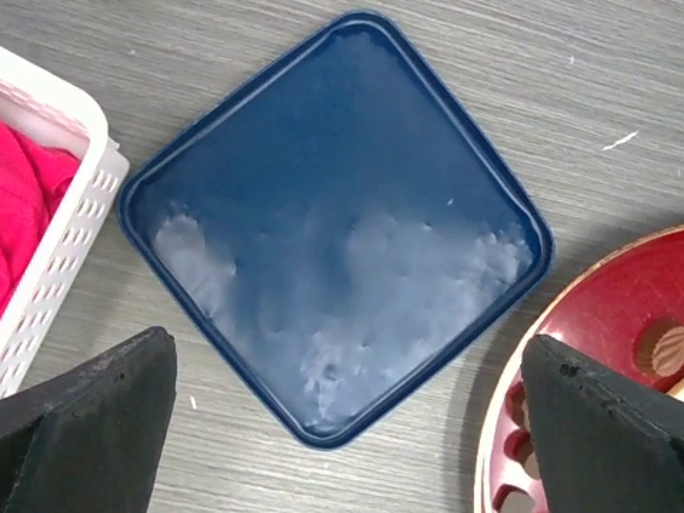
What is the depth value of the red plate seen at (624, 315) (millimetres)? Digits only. 363
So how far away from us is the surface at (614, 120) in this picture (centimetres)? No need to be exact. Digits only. 37
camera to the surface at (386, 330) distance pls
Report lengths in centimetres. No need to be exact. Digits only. 35
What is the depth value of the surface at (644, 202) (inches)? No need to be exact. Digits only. 14
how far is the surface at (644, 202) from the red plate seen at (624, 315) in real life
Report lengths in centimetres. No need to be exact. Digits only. 7
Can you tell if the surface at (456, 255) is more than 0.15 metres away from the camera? Yes
